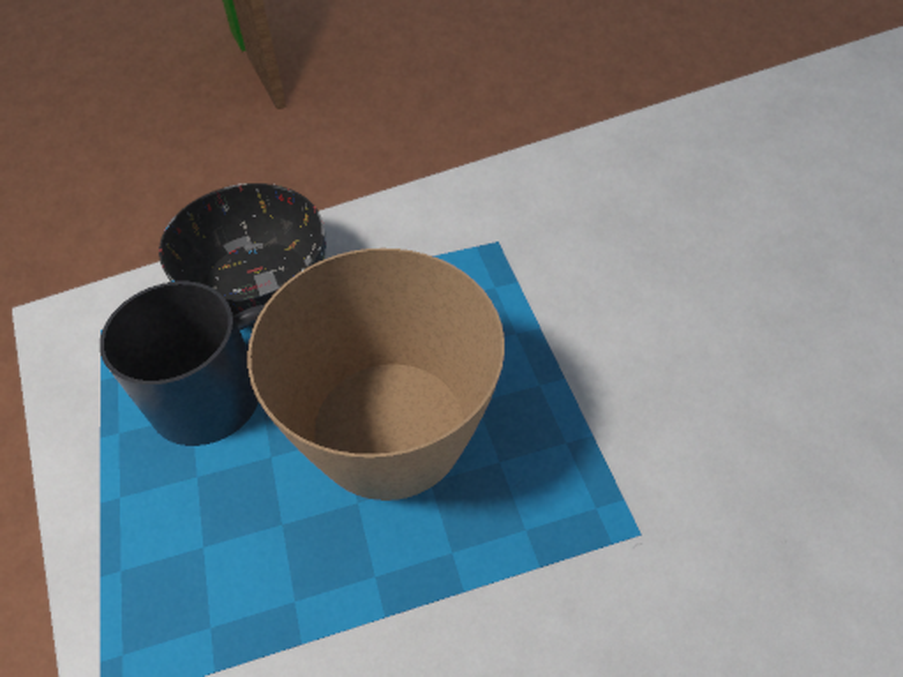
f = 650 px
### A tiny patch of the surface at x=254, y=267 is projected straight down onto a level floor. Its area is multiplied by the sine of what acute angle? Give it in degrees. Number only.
90

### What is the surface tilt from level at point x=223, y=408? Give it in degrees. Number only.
90

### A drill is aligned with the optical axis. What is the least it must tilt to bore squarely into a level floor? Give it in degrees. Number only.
36

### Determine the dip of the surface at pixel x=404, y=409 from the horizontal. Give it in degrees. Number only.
0

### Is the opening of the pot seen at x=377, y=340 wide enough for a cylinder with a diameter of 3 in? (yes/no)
Yes

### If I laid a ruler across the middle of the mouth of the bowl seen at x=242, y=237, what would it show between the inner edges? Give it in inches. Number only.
4

